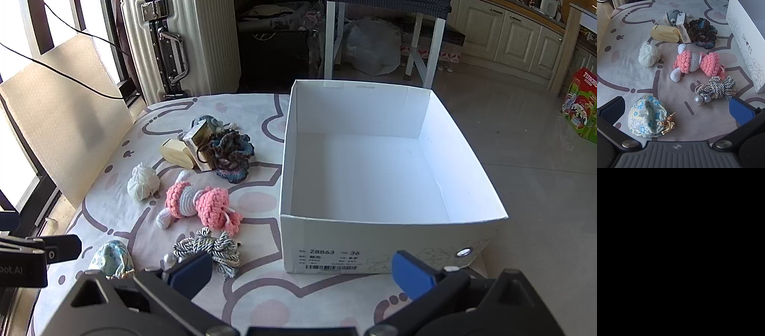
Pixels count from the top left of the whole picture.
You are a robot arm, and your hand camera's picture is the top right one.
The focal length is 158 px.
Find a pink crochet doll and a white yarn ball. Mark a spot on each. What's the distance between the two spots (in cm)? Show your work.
Pink crochet doll: pixel (694, 63), depth ≈ 36.8 cm
White yarn ball: pixel (649, 55), depth ≈ 39.4 cm
Gap in the image plane ≈ 11.3 cm
Depth gap = 39.4 − 36.8 = 2.6 cm
Distance = √(gap in the image plane² + depth gap²) = √(11.3² + 2.6²) = 11.6 cm
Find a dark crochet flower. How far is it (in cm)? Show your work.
Pixel: (703, 32)
Edge pixels: (686, 27), (716, 37)
Size in the image = √((716 − 686)² + (37 − 27)²) = 32 px
Actual size ≈ 9.1 cm
Distance = focal length × actual size ÷ size in the image = 158 × 9.1 ÷ 32 = 44.9 cm
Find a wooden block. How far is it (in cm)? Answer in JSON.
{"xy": [664, 32], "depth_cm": 44.9}
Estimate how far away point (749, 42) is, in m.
0.370
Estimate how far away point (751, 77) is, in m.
0.369
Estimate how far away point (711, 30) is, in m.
0.428
